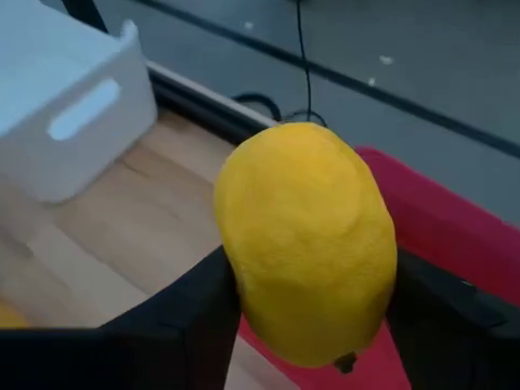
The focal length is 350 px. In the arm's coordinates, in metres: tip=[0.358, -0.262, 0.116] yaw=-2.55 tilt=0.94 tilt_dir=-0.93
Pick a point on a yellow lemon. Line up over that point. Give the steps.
Yellow lemon: at (306, 244)
Where the gripper would land: (313, 256)
Gap right in the picture ≈ -0.004 m
Gap up in the picture ≈ -0.011 m (as if seen from straight overhead; perspective puts the point's pixel above the landing spot)
Picture right, in the arm's axes = (cos(yaw), sin(yaw)) = (cos(-2.55), sin(-2.55)) = (-0.830, -0.558)
Picture up, in the arm's axes = (-sin(yaw), cos(yaw)) = (0.558, -0.830)
Move = gap right × picture right + gap up × picture up = -0.004 × (-0.830, -0.558) + (-0.011) × (0.558, -0.830) = (-0.003, 0.011) m
Target = tip + move = (0.358, -0.262) + (-0.003, 0.011) = (0.355, -0.251) m
Distance to move = √((-0.003)² + 0.011²) = 0.011 m
Lined up already (within 0.02 m)? 0.011 < 0.02, so yes
